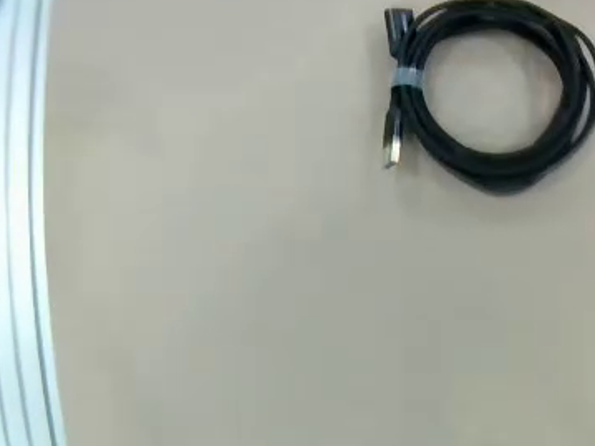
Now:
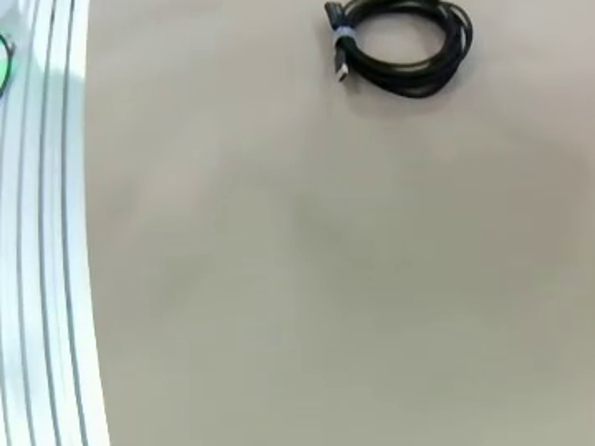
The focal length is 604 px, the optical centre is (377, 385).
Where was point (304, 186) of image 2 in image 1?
[316, 315]
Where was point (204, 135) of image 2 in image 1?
[193, 212]
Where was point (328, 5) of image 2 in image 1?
[391, 14]
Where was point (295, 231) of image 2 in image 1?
[298, 378]
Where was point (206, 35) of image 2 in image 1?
[207, 33]
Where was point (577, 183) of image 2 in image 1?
out of view
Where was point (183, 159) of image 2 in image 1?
[164, 248]
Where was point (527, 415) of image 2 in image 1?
out of view
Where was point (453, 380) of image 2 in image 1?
out of view
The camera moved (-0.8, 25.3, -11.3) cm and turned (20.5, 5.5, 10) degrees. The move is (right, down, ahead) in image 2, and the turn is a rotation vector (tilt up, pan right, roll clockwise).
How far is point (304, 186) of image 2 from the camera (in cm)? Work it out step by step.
Same point in image 1: (316, 315)
Lens distortion: too large to triangulate
Depth ≈ 45.8 cm
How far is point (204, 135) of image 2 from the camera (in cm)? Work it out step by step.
Same point in image 1: (193, 212)
Lens distortion: too large to triangulate
Depth ≈ 46.1 cm
